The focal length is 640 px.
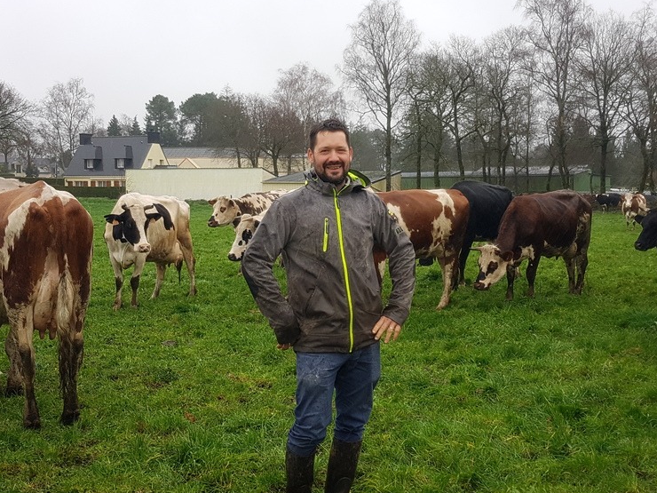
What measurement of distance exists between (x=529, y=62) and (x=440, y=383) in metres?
41.1

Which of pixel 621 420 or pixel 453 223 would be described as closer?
pixel 621 420

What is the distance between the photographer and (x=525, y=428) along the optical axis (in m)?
5.33

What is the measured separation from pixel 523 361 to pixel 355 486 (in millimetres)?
3675

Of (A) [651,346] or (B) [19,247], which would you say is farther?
(A) [651,346]

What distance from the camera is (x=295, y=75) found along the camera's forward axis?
200ft

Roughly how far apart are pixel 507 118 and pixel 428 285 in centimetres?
3499

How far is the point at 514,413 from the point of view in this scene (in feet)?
18.6

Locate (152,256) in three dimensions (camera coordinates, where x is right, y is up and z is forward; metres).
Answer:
(-3.12, -0.17, 11.46)

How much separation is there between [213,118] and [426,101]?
4018 cm

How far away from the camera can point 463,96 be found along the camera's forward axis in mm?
43889

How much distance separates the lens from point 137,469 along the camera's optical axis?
4.68 m

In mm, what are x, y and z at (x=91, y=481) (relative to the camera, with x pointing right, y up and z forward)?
(-1632, -1621, 4461)

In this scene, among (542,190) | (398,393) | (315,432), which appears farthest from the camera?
(542,190)

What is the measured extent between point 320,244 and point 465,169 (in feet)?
186

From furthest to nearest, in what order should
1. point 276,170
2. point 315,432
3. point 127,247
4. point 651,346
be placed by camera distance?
point 276,170, point 127,247, point 651,346, point 315,432

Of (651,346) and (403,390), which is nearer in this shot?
(403,390)

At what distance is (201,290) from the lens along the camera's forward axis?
40.4 feet

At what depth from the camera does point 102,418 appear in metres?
5.64

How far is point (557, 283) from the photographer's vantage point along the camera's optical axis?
12.7 m

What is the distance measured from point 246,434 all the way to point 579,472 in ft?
8.47

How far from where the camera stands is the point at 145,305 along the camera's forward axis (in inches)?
432

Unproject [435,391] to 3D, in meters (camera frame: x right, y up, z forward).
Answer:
(1.08, -1.46, 6.39)
